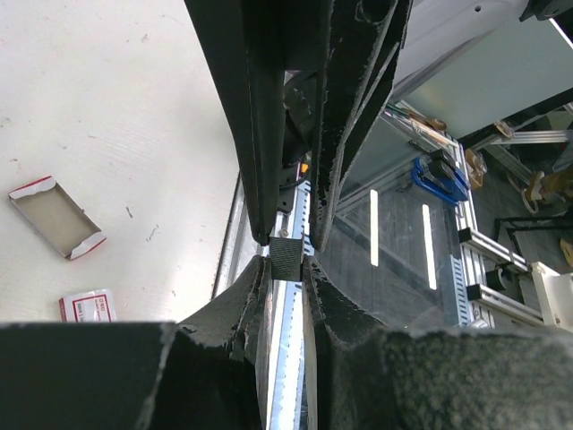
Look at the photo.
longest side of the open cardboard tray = 0.078 m
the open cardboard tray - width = 0.040 m
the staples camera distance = 0.130 m
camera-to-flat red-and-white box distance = 0.295 m
